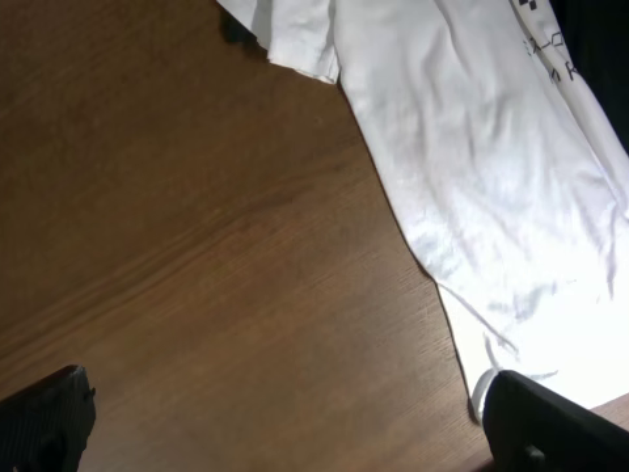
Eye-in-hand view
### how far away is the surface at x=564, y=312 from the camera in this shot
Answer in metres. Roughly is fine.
0.40 metres

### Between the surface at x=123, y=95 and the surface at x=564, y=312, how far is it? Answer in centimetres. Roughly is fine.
43 centimetres

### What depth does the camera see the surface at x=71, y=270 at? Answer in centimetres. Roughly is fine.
34 centimetres

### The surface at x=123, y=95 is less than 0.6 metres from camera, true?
yes

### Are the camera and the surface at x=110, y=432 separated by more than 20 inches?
no

